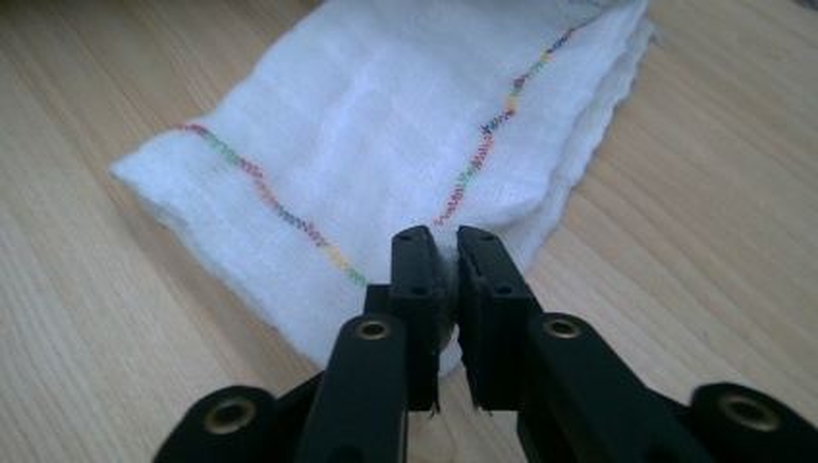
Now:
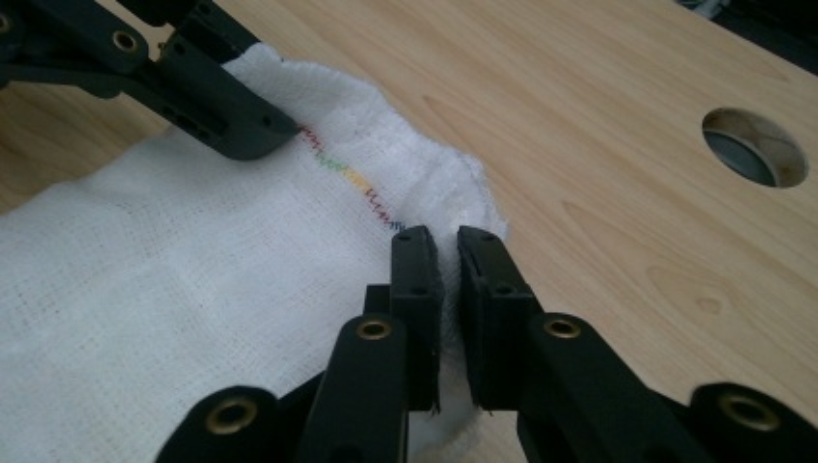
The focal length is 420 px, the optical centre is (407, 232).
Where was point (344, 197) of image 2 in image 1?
out of view
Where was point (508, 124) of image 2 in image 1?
out of view
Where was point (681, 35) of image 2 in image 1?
out of view
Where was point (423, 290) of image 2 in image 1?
on the gripper
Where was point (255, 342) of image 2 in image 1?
[539, 24]
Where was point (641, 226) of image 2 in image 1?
[737, 21]
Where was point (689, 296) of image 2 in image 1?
[767, 54]
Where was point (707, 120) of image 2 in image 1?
out of view
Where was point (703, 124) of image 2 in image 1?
out of view
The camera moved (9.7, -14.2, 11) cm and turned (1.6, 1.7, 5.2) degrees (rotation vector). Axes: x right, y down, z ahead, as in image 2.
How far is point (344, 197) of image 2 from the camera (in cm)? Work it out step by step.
Same point in image 1: out of view, so can't triangulate
Depth ≈ 12.2 cm
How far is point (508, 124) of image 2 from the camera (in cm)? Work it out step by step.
Same point in image 1: out of view, so can't triangulate
Depth ≈ 18.4 cm
